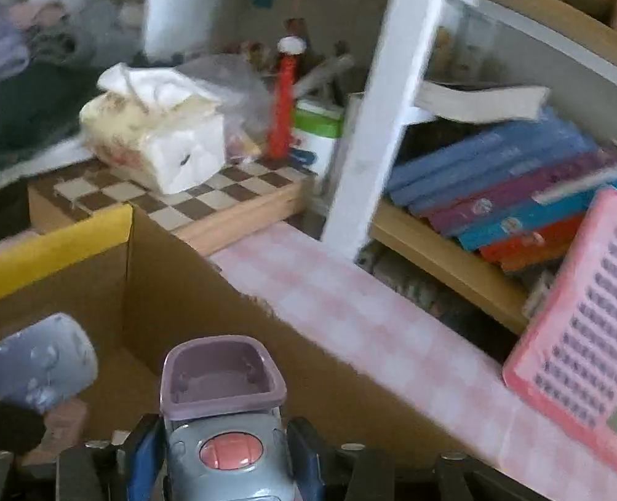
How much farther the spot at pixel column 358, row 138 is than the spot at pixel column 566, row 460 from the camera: 9.9 cm.
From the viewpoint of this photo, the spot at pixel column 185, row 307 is 24.7 cm away.
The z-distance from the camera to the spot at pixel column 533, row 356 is 38.8 cm.
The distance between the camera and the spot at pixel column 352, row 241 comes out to 49.2 cm.
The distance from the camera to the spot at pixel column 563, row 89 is 53.9 cm.
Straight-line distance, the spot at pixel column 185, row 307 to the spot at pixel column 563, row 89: 58.0 cm.
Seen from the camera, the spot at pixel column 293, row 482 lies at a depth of 11.4 cm.
